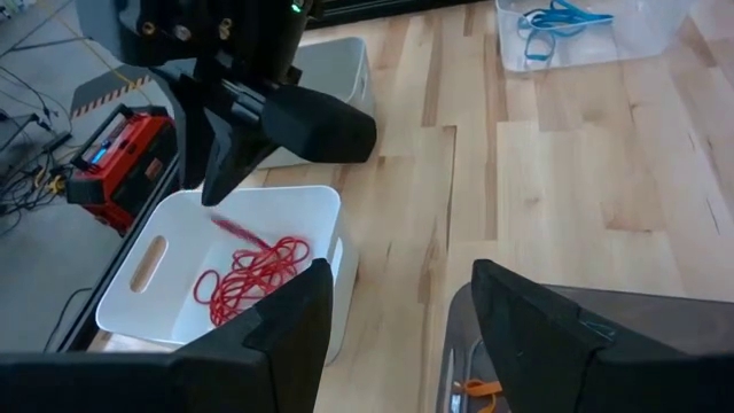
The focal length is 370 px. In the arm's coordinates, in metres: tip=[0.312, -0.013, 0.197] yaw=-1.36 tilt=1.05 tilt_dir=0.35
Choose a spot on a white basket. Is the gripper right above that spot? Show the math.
White basket: at (156, 314)
Going straight down, the gripper lands at: (443, 387)
Error right in the picture ≈ -0.261 m
Error up in the picture ≈ 0.088 m
Picture right, in the arm's axes = (cos(yaw), sin(yaw)) = (cos(-1.36), sin(-1.36)) = (0.209, -0.978)
Picture up, in the arm's axes = (-sin(yaw), cos(yaw)) = (0.978, 0.209)
Move = error right × picture right + error up × picture up = -0.261 × (0.209, -0.978) + 0.088 × (0.978, 0.209) = (0.032, 0.274) m
Goal = tip + move = (0.312, -0.013) + (0.032, 0.274) = (0.344, 0.261) m
Distance to move = √(0.032² + 0.274²) = 0.276 m
Lined up (within 0.02 m)? 0.276 ≥ 0.02, so no
